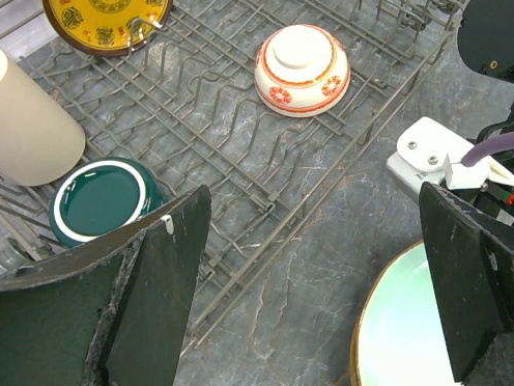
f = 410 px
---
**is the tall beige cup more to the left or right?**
left

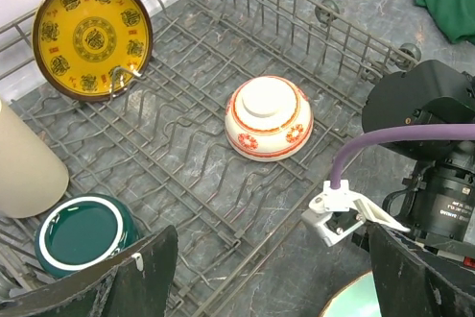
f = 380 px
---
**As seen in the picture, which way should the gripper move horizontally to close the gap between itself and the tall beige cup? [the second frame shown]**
left

